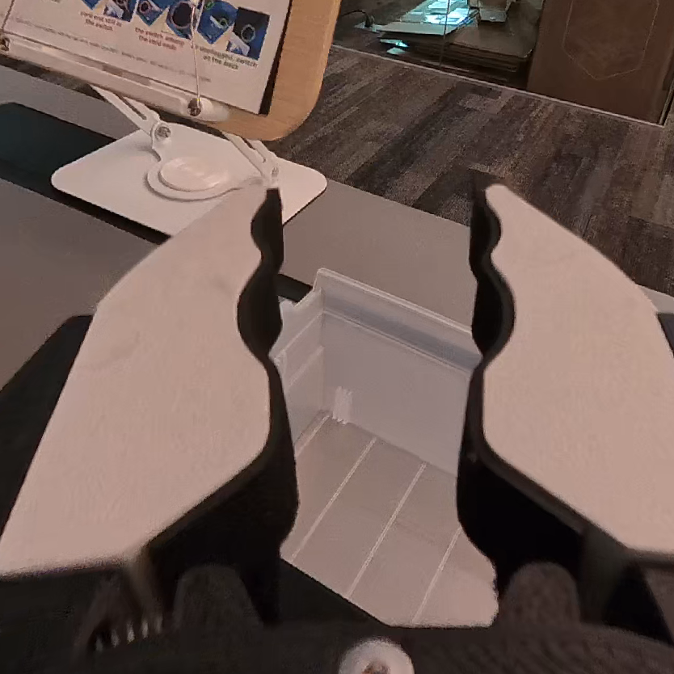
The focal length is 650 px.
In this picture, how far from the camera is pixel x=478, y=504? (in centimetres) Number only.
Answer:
7.7
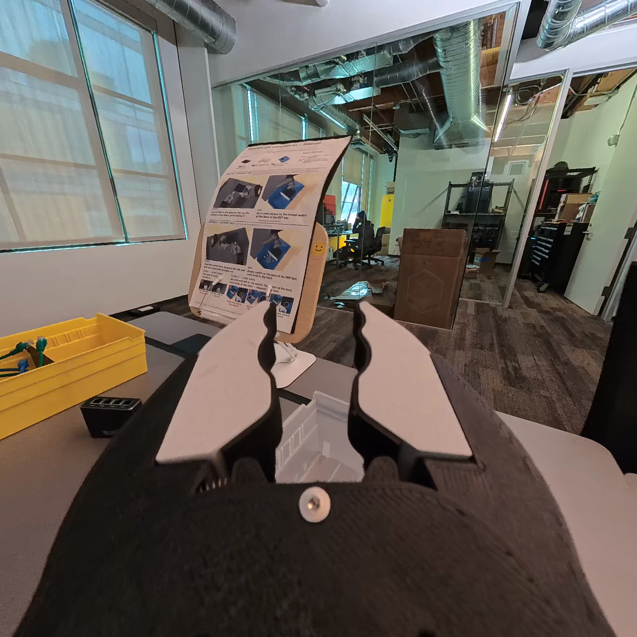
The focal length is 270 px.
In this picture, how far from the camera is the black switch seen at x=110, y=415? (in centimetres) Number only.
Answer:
42.2
